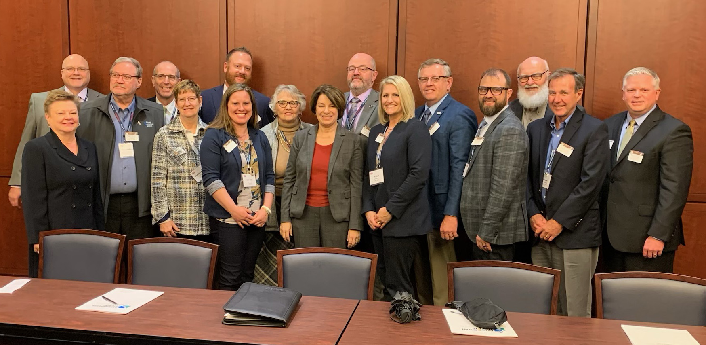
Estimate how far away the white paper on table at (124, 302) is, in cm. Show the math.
Edges: (75, 309), (164, 292)
Actual size ≈ 35.3 cm
Size in pixels = √((164 − 75)² + (309 − 292)²) = 91 px
Focal length ≈ 520 px
Distance from the camera = focal length × actual size / size in pixels = 520 × 35.3 / 91 = 201.7 cm
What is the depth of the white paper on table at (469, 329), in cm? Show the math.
Edges: (446, 320), (514, 330)
Actual size ≈ 24.3 cm
Size in pixels = √((514 − 446)² + (330 − 320)²) = 69 px
Distance from the camera = focal length × actual size / size in pixels = 520 × 24.3 / 69 = 183.1 cm
